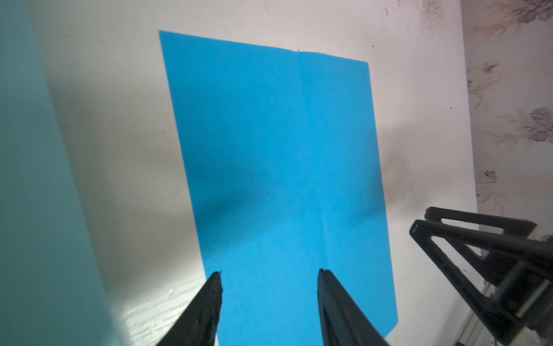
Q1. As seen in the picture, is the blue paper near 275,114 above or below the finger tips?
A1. above

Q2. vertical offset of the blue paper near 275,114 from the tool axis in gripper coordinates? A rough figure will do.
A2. up by 0.06 metres

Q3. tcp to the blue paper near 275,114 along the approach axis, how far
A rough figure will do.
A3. 0.09 metres

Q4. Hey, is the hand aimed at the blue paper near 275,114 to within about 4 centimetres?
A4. no

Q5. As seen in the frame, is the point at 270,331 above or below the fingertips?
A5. below

